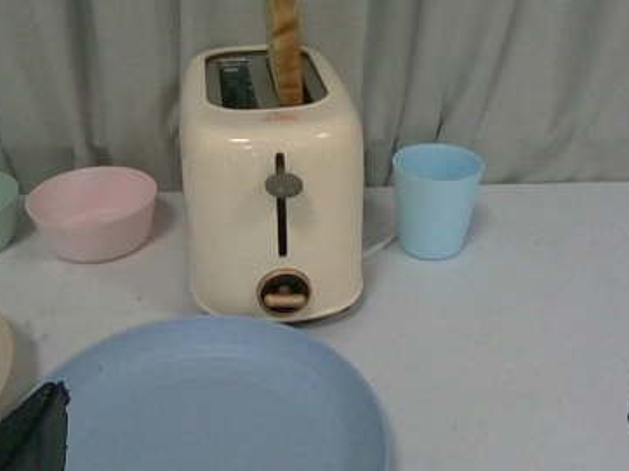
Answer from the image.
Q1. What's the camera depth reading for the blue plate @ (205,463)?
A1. 419 mm

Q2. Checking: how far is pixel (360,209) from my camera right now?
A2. 521 mm

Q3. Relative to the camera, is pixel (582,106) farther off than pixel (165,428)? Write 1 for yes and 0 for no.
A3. 1

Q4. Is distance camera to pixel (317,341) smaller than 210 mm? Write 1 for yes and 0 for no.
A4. 0

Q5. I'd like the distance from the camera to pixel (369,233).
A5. 661 mm

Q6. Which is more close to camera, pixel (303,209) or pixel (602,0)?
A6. pixel (303,209)

